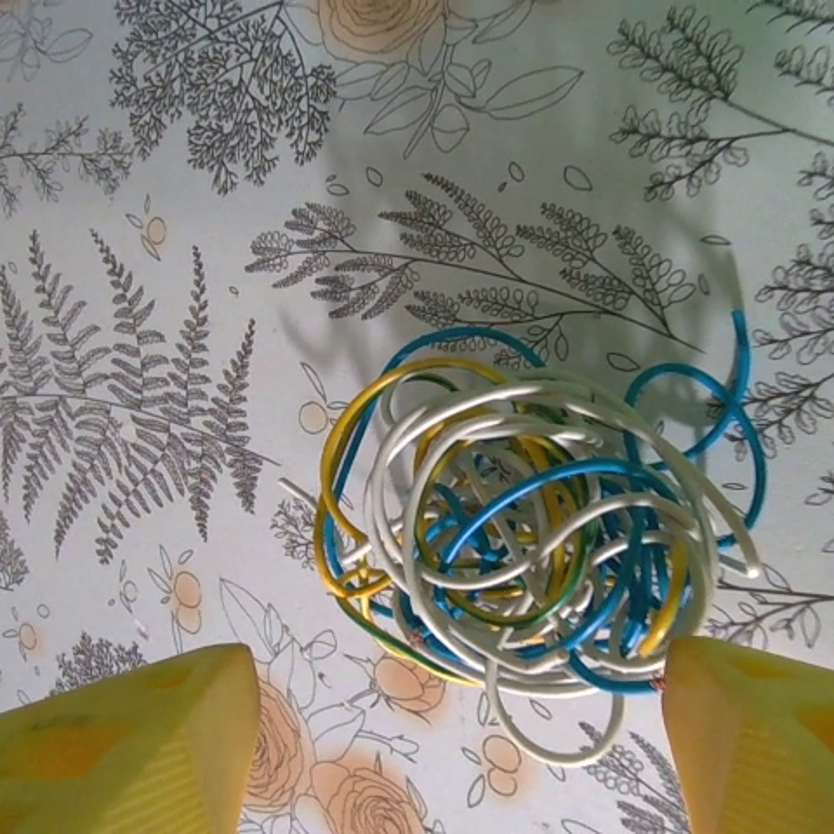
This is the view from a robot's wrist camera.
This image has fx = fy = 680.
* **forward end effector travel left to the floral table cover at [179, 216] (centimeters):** 11.9
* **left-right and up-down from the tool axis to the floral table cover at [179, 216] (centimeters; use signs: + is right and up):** (-7.4, 4.4)
